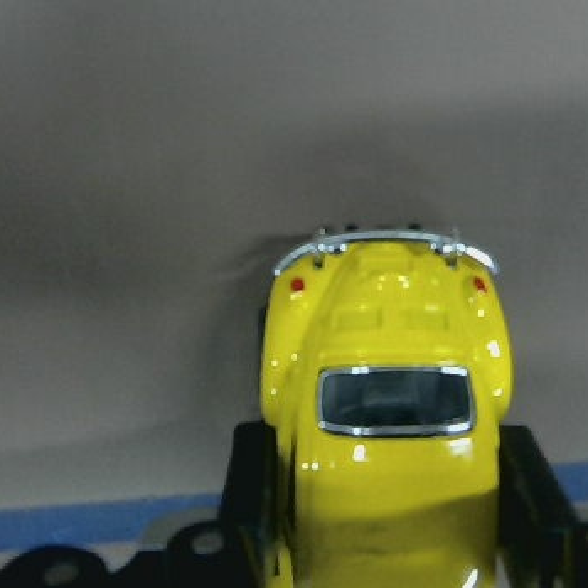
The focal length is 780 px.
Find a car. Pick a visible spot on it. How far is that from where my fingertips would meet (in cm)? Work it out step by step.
Where the fingertips would meet: at (380, 471), depth ≈ 16.0 cm
Car: at (388, 361), depth ≈ 12.8 cm
Ahead = object depth - fingertip depth = 12.8 - 16.0 = -3.2 cm
Right of the fingertips ≈ -0.1 cm
Down from the fingertips ≈ -3.0 cm
Total distance = sqrt(ahead^2 + right^2 + down^2) = sqrt((-3.2)^2 + (-0.1)^2 + (-3.0)^2) = 4.4 cm
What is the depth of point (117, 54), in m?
0.15
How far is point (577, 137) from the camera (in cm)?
15.4
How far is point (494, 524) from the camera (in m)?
0.12
